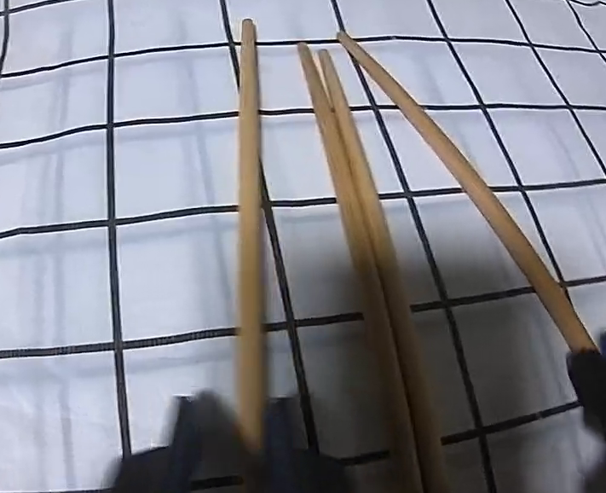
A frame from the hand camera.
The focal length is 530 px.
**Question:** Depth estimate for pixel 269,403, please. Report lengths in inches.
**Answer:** 5.1 inches

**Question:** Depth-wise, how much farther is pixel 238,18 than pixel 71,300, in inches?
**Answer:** 2.6 inches

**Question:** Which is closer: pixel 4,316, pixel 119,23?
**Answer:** pixel 4,316

